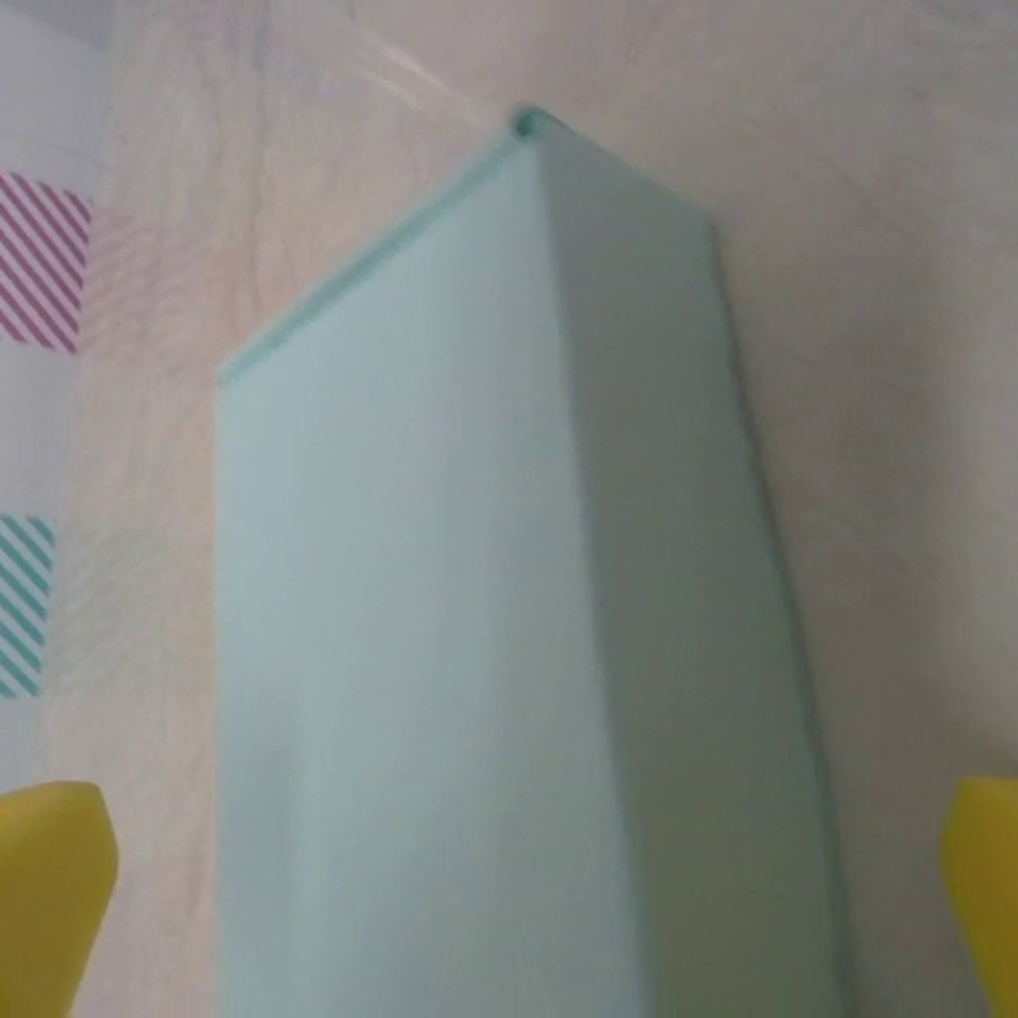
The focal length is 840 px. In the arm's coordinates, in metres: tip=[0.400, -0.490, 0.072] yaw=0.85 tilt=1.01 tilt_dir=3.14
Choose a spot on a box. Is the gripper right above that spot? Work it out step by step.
Box: at (490, 639)
Where the gripper would land: (562, 821)
Offset right in the image ≈ -0.012 m
Offset up in the image ≈ 0.021 m
Image right, in the arm's axes = (cos(yaw), sin(yaw)) = (cos(0.85), sin(0.85)) = (0.660, 0.751)
Image up, in the arm's axes = (-sin(yaw), cos(yaw)) = (-0.751, 0.660)
Move = offset right * image right + offset up * image up = -0.012 * (0.660, 0.751) + 0.021 * (-0.751, 0.660) = (-0.024, 0.005) m
Goal = tip + move = (0.400, -0.490) + (-0.024, 0.005) = (0.376, -0.485) m
Length of the move = sqrt((-0.024)^2 + 0.005^2) = 0.025 m
Lined up (within 0.02 m)? 0.025 >= 0.02, so no
